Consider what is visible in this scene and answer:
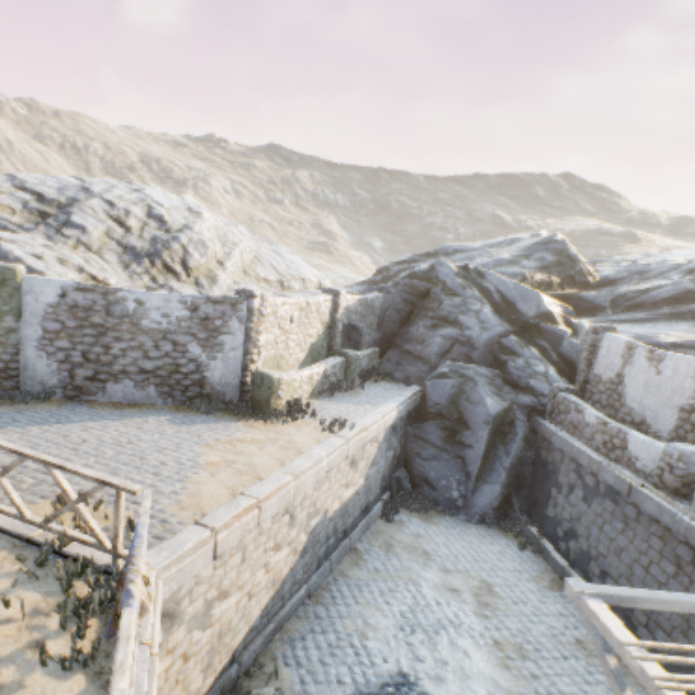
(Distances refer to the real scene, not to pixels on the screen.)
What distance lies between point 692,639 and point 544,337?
12.2 m

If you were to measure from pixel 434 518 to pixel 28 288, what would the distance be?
13.4m

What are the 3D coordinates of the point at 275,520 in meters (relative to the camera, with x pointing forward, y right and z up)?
(10.90, -1.38, -3.27)

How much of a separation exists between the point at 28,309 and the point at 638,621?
619 inches

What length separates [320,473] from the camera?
12659 millimetres

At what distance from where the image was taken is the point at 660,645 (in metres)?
8.04

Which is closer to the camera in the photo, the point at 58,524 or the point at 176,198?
the point at 58,524

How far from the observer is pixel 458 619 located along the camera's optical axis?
524 inches

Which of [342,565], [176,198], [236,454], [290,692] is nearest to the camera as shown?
[290,692]

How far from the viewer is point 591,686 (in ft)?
38.4

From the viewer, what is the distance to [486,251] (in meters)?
31.4

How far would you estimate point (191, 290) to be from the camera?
69.7ft

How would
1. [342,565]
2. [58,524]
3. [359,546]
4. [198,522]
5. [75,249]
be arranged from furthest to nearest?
[75,249]
[359,546]
[342,565]
[198,522]
[58,524]

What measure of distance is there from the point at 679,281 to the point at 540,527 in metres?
15.7

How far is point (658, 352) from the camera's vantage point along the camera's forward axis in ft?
54.0

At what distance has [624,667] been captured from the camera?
12494 millimetres

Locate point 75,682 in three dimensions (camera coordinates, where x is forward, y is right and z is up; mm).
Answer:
(5363, -2655, -3276)

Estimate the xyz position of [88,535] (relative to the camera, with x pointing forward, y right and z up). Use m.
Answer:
(8.16, -3.76, -2.73)

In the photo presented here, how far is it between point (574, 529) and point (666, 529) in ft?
11.1

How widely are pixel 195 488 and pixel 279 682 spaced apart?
12.7 ft

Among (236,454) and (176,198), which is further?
(176,198)

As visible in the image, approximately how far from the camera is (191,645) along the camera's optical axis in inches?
337

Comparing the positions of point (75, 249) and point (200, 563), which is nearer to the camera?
point (200, 563)
